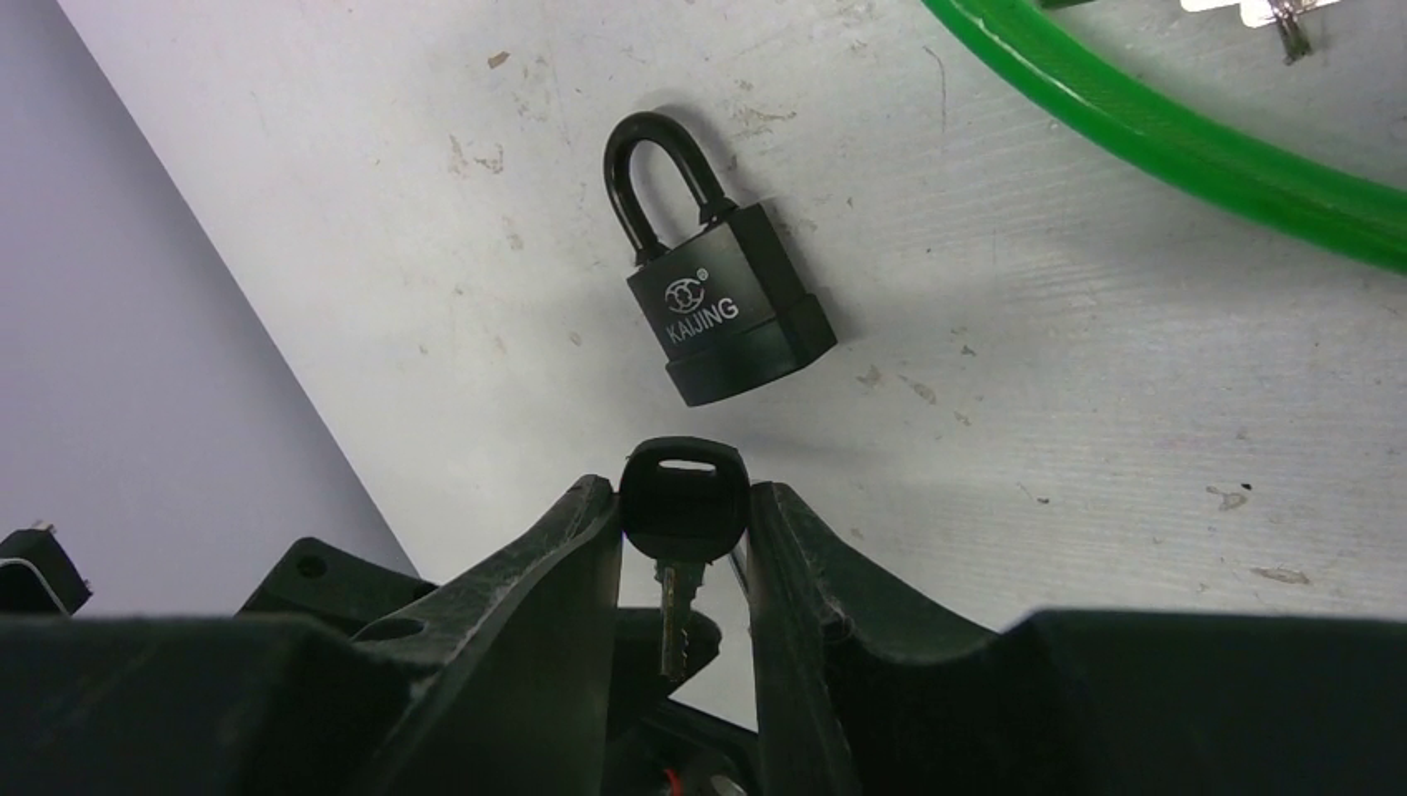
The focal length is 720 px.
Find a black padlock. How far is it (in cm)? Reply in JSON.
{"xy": [735, 315], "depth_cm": 20.8}
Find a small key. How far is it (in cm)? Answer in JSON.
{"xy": [686, 473], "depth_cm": 14.3}
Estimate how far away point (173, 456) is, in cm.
53.8
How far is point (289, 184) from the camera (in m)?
0.398
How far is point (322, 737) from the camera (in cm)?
3.3
